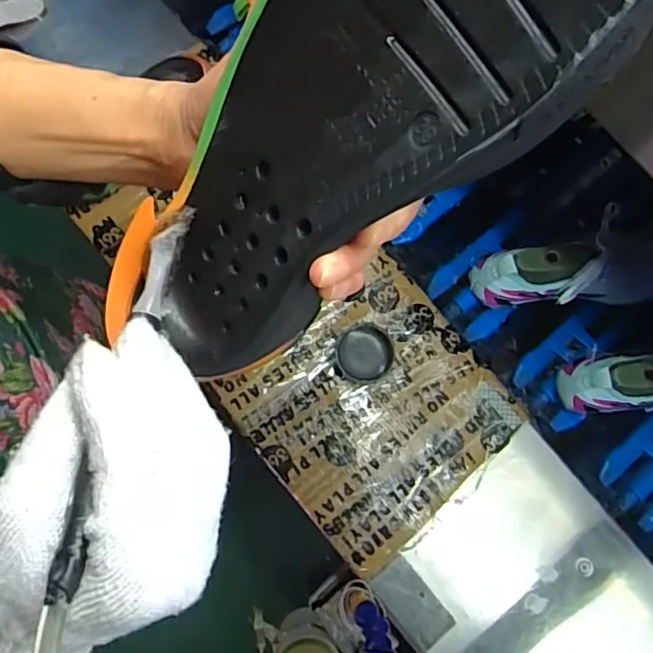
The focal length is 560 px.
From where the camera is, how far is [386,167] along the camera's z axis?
20.1 centimetres

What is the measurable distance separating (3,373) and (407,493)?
0.387 m

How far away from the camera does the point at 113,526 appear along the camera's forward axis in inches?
7.45

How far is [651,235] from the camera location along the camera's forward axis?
2.190 feet

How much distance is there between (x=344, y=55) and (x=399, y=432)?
0.439 meters

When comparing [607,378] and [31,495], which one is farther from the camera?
[607,378]

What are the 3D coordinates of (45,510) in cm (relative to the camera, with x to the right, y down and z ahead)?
(-10.2, 6.7, 20.2)

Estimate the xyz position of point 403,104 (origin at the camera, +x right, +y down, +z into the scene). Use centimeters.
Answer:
(2.7, -7.7, 19.3)

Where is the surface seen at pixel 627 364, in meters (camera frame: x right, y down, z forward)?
(0.299, 0.038, 0.553)

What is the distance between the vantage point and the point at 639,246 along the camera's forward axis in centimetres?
65.3

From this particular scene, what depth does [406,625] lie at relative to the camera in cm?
54.7

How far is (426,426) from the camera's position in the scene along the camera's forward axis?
0.584 meters

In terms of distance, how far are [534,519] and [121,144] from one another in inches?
20.56

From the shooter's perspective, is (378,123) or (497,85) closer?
(497,85)

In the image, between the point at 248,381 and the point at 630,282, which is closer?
the point at 248,381

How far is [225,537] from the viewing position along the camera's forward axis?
1.130 m

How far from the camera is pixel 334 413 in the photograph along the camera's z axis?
1.899ft

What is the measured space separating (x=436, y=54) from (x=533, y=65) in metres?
0.035

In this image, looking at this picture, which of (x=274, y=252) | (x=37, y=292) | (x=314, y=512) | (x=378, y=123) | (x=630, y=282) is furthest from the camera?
(x=630, y=282)

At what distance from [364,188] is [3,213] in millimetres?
508

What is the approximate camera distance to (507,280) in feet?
1.883

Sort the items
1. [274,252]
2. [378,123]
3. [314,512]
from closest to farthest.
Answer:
[378,123] → [274,252] → [314,512]

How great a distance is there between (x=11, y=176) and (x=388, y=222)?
0.708 feet
